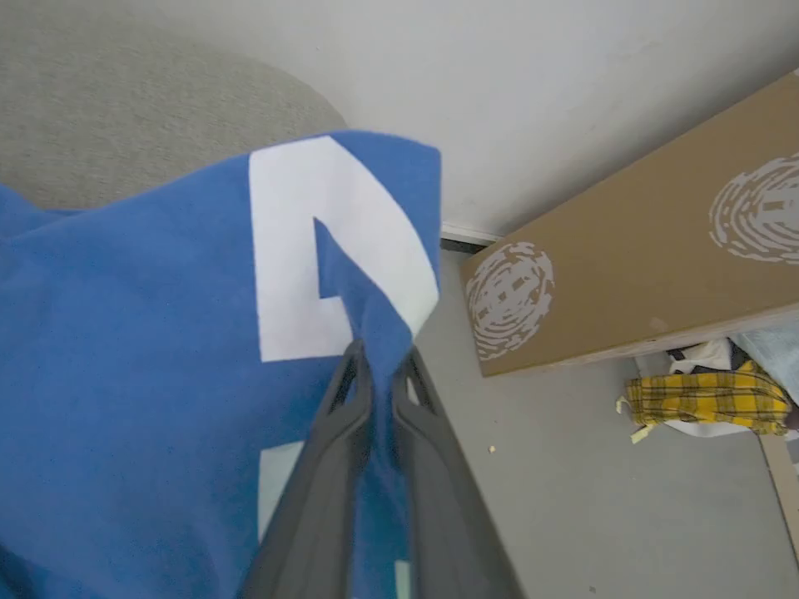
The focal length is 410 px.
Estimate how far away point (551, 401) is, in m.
0.830
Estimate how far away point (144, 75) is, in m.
0.254
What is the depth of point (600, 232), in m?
0.571
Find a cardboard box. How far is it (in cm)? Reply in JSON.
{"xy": [746, 231], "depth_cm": 41.5}
